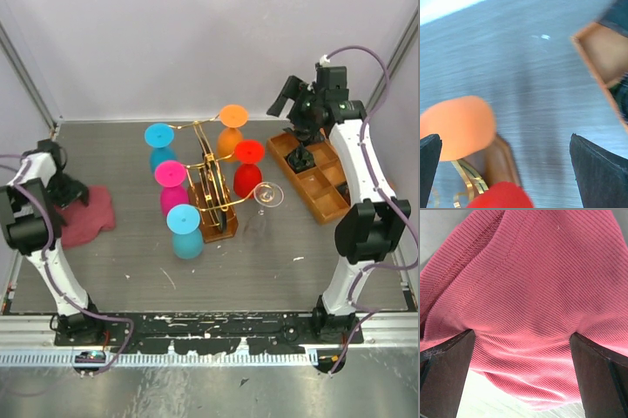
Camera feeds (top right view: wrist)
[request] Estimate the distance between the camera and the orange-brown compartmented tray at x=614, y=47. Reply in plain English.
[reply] The estimated depth of the orange-brown compartmented tray at x=614, y=47 from the camera is 35.1 cm.
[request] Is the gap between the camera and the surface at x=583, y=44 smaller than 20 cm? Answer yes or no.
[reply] No.
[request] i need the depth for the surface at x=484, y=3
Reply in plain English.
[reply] The camera depth at the surface at x=484, y=3 is 45.8 cm.
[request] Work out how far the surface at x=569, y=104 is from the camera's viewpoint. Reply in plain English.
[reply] The camera depth at the surface at x=569, y=104 is 38.7 cm.
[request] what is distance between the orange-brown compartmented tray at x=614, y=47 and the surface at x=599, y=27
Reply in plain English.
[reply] distance from the orange-brown compartmented tray at x=614, y=47 to the surface at x=599, y=27 is roughly 3.8 cm
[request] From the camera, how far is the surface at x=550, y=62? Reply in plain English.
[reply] The surface at x=550, y=62 sits 39.9 cm from the camera.
